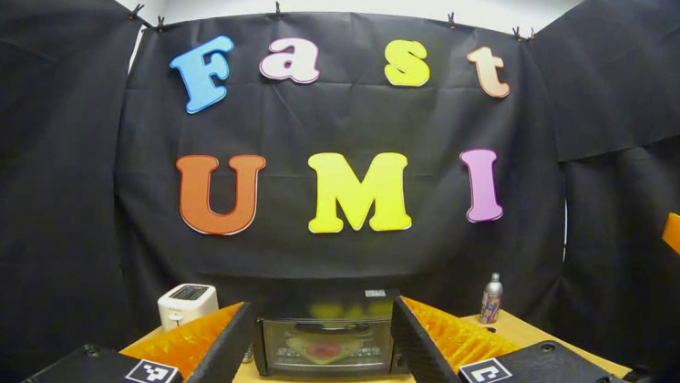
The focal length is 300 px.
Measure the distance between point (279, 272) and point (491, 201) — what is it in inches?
30.22

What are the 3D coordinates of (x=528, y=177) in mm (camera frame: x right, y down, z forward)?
(711, -51, 934)

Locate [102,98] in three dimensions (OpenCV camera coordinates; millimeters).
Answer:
(-816, -353, 706)

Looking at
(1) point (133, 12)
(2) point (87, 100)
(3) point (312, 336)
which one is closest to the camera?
(3) point (312, 336)

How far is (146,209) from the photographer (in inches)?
32.79

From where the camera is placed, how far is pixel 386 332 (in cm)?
52.6

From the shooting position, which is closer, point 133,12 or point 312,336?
point 312,336

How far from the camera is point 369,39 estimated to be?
3.257ft

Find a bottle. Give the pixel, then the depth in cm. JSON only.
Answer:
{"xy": [491, 299], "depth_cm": 71.1}

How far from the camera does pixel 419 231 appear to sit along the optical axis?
922 millimetres

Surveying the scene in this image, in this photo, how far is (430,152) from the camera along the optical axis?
948 mm

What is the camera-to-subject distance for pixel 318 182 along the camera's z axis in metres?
0.926

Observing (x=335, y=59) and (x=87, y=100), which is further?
(x=335, y=59)

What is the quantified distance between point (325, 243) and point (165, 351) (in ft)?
2.730

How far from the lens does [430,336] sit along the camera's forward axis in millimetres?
106

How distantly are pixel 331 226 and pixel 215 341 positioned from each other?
81.9 centimetres

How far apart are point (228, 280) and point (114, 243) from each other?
0.432m

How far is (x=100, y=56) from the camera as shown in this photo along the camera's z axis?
65.4 centimetres
